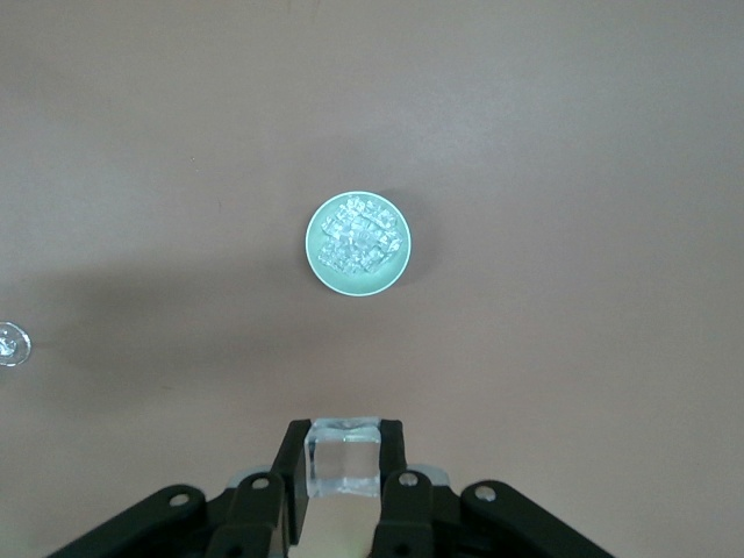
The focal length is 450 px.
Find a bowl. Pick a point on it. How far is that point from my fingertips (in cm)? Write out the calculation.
Where the fingertips would meet: pixel (345, 444), depth ≈ 16.4 cm
Bowl: pixel (358, 244), depth ≈ 59.2 cm
Ahead = object depth - fingertip depth = 59.2 - 16.4 = 42.8 cm
Right of the fingertips ≈ -1.0 cm
Down from the fingertips ≈ -10.7 cm
Distance = sqrt(ahead^2 + right^2 + down^2) = sqrt(42.8^2 + (-1.0)^2 + (-10.7)^2) = 44.1 cm
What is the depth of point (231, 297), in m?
0.644
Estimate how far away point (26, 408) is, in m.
0.693
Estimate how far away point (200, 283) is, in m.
0.641
